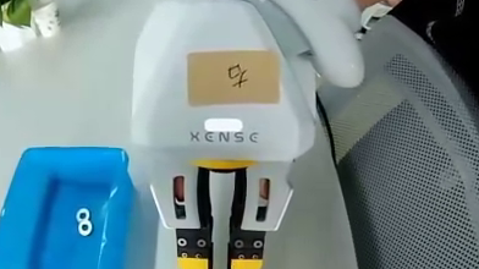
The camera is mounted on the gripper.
What is the longest measurement of the tan sticker at column 236, row 77?
Options: 5.5cm | 1.2cm | 2.5cm | 12.0cm
2.5cm
Estimate depth: the tan sticker at column 236, row 77.
Options: 12.0cm | 6.9cm | 2.3cm | 4.0cm
6.9cm
